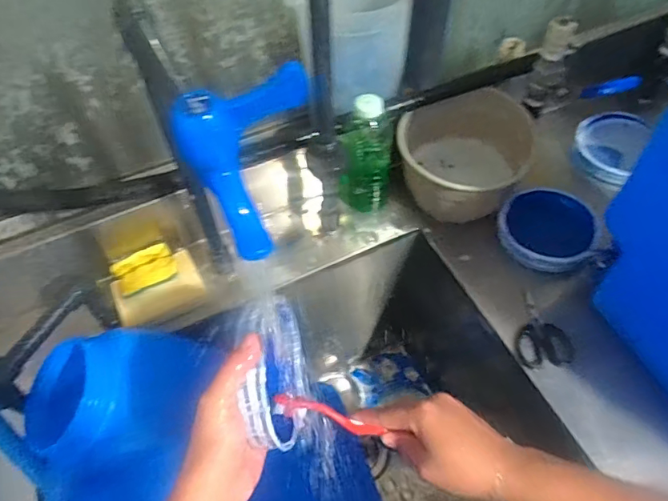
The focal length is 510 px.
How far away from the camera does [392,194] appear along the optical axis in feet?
2.29

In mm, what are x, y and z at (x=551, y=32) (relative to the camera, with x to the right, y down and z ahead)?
(259, -259, 601)

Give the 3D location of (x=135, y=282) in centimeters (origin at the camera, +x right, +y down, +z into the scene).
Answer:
(-24.1, 3.9, 61.6)

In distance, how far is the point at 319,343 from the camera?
0.98m

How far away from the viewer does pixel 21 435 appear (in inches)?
19.94

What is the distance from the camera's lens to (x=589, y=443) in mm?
522

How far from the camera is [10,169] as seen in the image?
660 millimetres

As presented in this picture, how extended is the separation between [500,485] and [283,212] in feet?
1.49

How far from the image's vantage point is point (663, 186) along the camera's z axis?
46.1 cm

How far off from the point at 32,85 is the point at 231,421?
0.48m

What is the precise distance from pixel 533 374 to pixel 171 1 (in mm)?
598

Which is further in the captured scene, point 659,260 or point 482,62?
point 482,62

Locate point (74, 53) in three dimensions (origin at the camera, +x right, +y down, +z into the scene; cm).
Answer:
(-30.1, -22.9, 58.7)

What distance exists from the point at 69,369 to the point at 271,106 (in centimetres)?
44.7

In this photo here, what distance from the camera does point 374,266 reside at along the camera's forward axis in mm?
984

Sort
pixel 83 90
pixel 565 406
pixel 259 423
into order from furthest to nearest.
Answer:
1. pixel 83 90
2. pixel 565 406
3. pixel 259 423

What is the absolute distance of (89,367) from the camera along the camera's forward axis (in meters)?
0.50

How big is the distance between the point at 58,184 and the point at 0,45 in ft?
0.66

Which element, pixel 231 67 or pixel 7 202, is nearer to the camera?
pixel 7 202

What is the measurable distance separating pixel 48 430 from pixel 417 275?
0.66 meters

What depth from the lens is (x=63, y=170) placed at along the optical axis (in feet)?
2.26

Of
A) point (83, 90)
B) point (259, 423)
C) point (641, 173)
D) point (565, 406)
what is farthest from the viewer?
point (83, 90)

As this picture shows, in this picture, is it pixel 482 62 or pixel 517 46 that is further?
pixel 482 62
